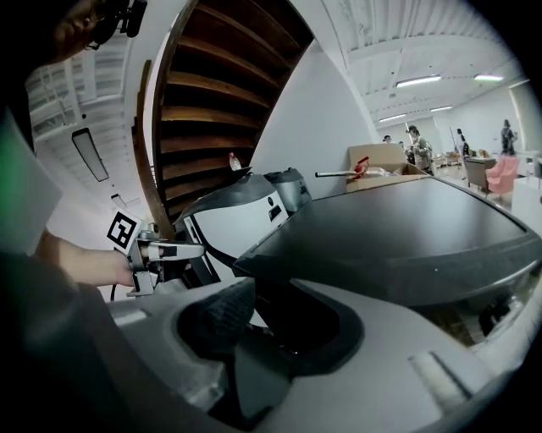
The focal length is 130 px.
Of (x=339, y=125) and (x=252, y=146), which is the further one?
(x=252, y=146)

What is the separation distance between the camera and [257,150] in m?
1.727

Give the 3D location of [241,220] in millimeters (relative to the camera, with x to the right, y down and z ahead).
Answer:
(-125, 20, 532)

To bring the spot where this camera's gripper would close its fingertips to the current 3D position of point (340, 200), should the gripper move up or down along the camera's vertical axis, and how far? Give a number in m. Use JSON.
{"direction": "up", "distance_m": 0.119}

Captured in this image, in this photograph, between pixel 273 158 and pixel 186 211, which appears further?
pixel 273 158

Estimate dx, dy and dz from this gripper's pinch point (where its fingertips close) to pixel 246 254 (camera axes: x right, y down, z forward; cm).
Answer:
(-5.9, 5.1, 21.8)

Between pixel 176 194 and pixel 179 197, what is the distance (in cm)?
8.7

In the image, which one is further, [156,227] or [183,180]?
[183,180]

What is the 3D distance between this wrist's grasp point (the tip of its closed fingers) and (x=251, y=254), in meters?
0.217

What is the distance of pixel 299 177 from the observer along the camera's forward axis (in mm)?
1258

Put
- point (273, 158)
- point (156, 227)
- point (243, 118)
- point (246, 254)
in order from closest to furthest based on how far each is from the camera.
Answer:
point (156, 227)
point (246, 254)
point (243, 118)
point (273, 158)

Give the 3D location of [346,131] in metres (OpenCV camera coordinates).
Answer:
(0.815, -0.911, 1.113)

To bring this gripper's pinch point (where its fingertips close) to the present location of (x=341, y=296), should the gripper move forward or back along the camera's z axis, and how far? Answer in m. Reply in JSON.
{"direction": "back", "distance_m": 0.040}

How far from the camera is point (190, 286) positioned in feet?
4.751

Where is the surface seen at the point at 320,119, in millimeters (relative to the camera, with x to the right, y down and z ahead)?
(553, -1082, 1184)

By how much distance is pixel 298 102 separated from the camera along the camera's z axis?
1.191m

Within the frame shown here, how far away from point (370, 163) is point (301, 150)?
2.593ft

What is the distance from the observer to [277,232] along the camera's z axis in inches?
15.76

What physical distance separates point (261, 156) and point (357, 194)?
1565mm

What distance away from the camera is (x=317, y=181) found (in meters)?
1.522

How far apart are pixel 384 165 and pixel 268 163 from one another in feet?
4.624

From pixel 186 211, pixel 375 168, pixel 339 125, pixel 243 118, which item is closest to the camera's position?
pixel 186 211

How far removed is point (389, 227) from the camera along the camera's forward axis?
0.649ft

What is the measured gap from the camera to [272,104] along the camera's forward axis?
4.226 feet

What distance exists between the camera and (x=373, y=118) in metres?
1.592

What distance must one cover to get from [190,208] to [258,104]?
4.521 feet

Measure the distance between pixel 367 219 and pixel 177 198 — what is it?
174.5 cm
